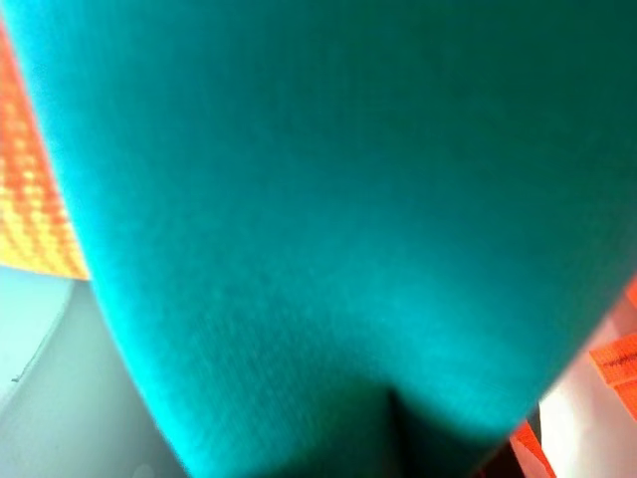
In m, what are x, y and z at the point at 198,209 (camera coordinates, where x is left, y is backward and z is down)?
(0.014, -0.050, -0.004)

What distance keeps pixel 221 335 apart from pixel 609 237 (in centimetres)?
5.3

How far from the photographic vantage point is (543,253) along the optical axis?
54 millimetres

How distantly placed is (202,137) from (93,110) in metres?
0.01

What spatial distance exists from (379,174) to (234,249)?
0.02 meters

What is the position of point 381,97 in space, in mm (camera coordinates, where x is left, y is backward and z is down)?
(-8, -48, -17)

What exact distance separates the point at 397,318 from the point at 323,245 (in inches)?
0.59

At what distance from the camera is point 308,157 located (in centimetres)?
5.0

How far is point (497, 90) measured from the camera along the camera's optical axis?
48 mm

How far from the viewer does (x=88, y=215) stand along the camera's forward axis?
4.1 cm

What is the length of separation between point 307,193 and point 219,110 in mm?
14

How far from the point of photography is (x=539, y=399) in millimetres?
62

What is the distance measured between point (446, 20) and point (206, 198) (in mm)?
34

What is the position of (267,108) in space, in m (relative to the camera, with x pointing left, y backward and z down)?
(0.006, -0.049, -0.016)

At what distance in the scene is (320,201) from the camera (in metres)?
0.05

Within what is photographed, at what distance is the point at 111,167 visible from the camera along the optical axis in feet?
0.13

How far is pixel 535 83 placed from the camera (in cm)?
4.7

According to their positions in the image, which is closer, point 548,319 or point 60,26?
point 60,26

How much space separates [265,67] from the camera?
44 mm
